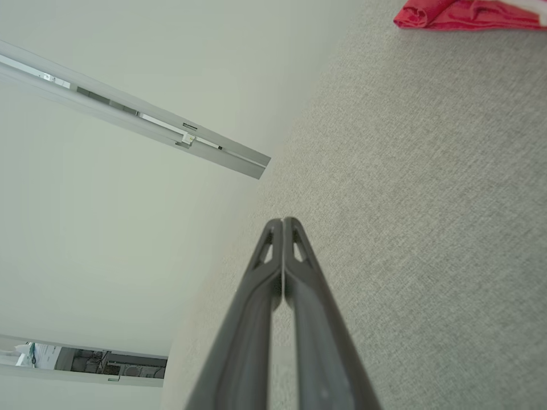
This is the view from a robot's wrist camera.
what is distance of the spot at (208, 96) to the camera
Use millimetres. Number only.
674
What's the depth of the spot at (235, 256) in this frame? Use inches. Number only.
16.5
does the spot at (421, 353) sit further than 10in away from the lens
no
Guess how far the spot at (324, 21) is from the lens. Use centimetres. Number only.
62.4
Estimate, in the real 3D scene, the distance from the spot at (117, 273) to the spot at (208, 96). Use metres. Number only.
0.665
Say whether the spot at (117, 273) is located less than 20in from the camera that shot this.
no
